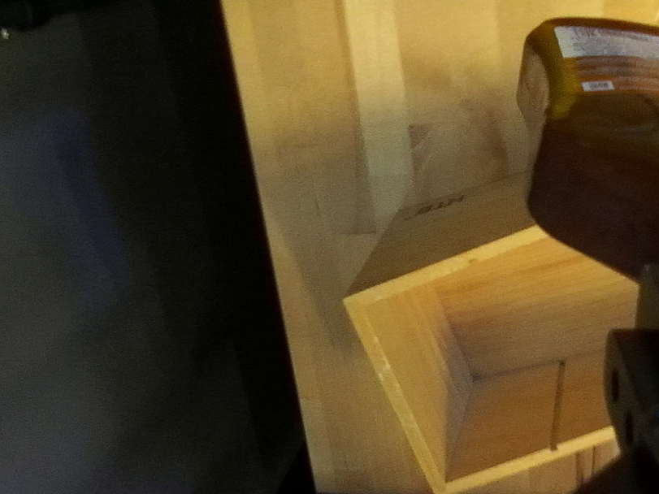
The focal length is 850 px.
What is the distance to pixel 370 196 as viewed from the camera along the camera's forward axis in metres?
0.524

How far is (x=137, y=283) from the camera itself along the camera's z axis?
2.254 feet

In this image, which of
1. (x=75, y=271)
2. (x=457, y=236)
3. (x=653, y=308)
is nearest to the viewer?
(x=653, y=308)

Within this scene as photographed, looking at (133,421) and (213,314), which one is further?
(213,314)

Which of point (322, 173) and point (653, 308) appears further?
point (322, 173)

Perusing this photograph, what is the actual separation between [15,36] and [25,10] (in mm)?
18

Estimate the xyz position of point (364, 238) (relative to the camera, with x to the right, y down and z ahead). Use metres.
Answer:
(0.023, -0.005, 0.537)

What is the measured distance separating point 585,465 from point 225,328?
1.209 ft

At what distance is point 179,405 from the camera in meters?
0.733

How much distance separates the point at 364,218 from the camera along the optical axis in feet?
1.744

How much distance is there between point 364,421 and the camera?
59.5 centimetres

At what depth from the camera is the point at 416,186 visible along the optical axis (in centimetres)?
51.2

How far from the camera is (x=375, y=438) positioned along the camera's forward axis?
598mm

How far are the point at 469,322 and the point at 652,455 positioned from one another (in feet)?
1.395

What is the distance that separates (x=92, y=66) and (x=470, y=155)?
307 mm

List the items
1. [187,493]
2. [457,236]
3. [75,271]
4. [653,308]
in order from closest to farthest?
[653,308]
[457,236]
[75,271]
[187,493]

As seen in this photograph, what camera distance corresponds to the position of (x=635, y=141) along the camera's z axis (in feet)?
0.588

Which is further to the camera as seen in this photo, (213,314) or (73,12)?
(213,314)

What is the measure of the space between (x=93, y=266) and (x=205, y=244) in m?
0.148

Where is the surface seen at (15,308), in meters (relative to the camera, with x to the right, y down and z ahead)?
(-0.198, 0.040, 0.573)

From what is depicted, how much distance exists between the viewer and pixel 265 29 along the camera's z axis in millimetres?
502

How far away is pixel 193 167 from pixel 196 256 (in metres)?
0.077

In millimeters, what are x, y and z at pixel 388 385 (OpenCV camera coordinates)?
(31, 71, 434)
